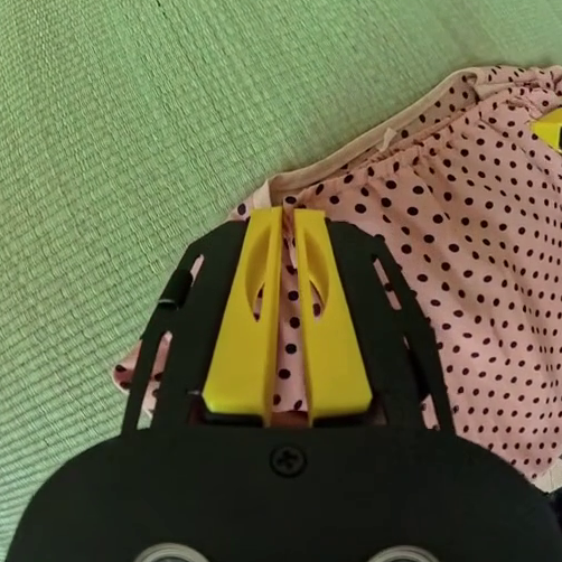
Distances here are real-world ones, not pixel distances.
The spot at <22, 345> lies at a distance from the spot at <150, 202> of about 14.2 cm.
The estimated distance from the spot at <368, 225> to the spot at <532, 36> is 38.0 cm.
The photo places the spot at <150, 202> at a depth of 18.8 cm.
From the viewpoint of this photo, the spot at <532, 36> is 24.1 cm away.
